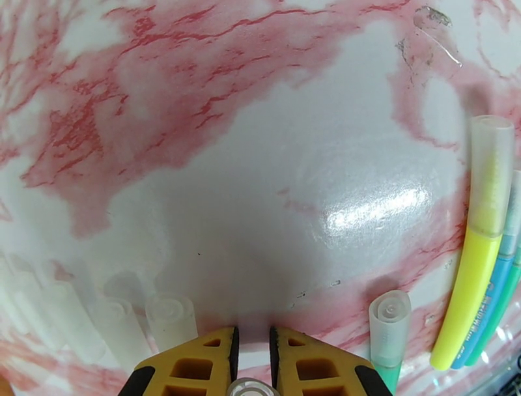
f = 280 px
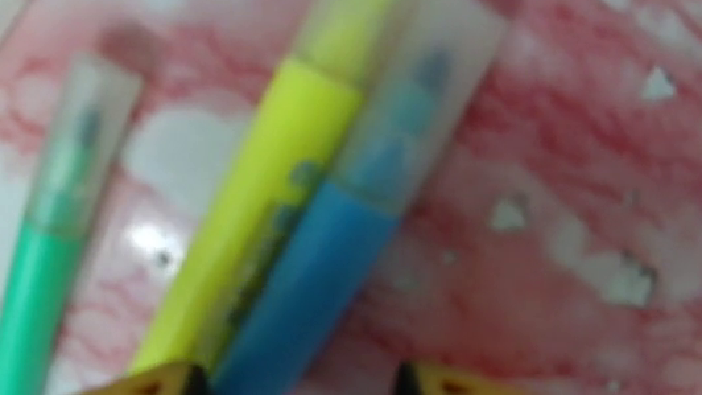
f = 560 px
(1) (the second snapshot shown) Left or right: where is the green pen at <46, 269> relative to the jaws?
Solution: left
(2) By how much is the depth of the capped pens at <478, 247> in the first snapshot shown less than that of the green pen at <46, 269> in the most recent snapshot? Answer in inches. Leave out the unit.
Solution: 1.5
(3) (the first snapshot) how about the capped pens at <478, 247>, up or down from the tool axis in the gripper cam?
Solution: up
